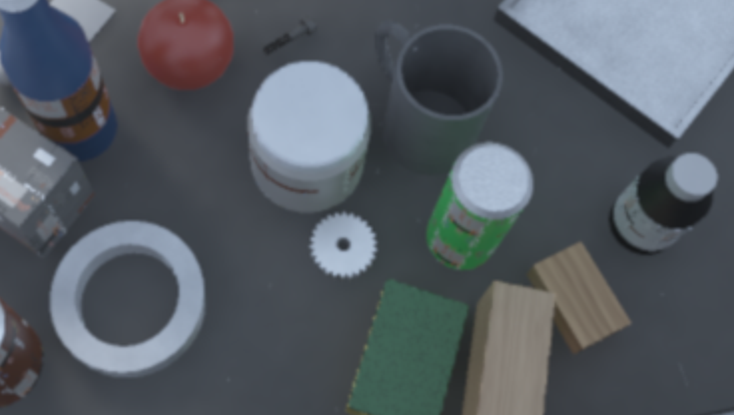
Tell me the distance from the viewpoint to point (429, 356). 72.5 centimeters
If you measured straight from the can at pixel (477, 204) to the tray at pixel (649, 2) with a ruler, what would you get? 32.3 centimeters
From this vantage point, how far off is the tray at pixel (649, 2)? 86.8 centimeters
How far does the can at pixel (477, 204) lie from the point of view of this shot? 65.7 centimeters
